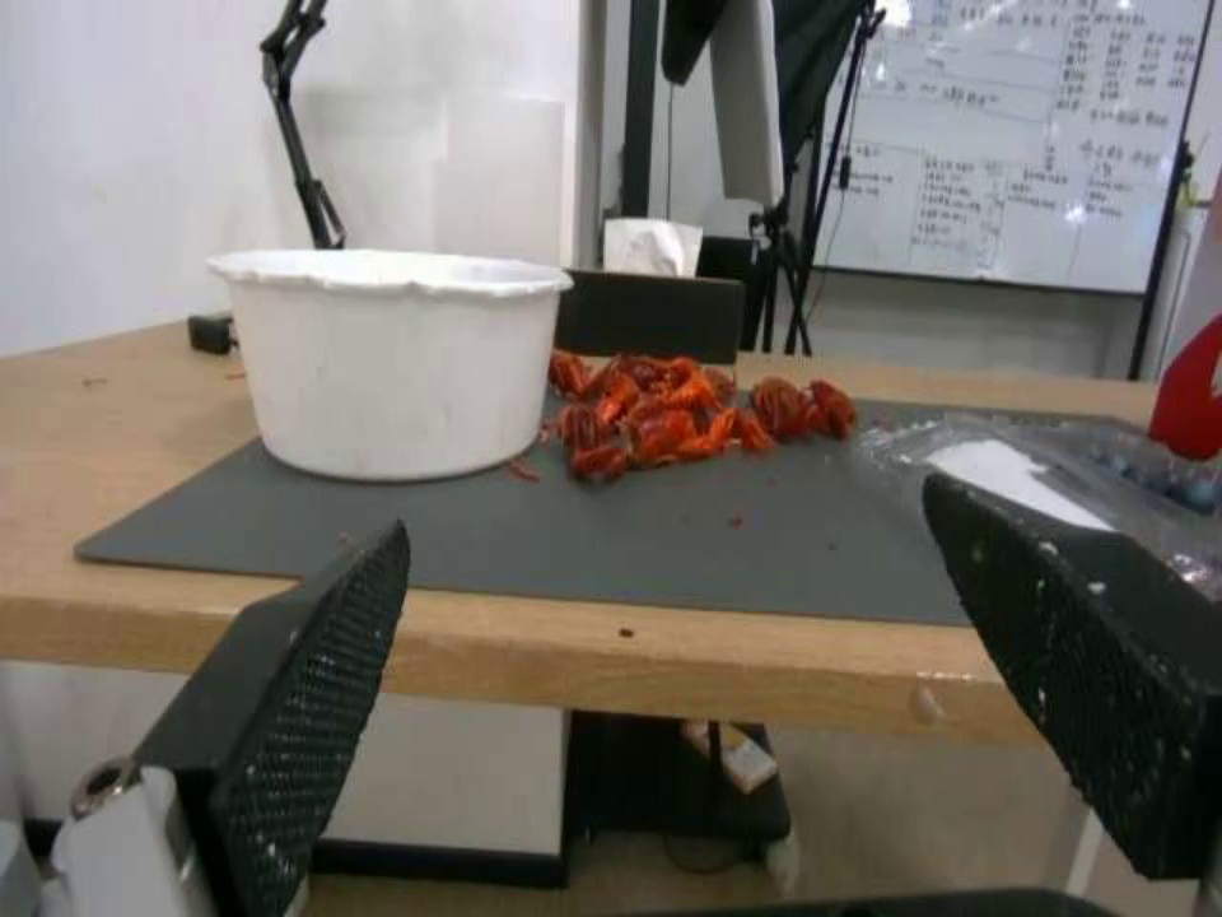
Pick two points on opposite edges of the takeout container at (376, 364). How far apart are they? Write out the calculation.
Actual span ≈ 18.0 cm
Endpoints: (245, 364), (546, 364)
Span in pixels = 546 − 245 = 301 px
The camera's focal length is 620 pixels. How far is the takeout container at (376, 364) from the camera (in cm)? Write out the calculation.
Depth = focal length × actual span ÷ span in pixels = 620 × 18.0 ÷ 301 = 37.1 cm
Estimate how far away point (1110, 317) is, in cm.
282.3
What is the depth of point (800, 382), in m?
0.707
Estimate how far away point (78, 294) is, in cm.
87.9
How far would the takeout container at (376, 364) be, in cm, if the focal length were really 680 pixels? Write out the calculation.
Depth = focal length × actual span ÷ span in pixels = 680 × 18.0 ÷ 301 = 40.7 cm
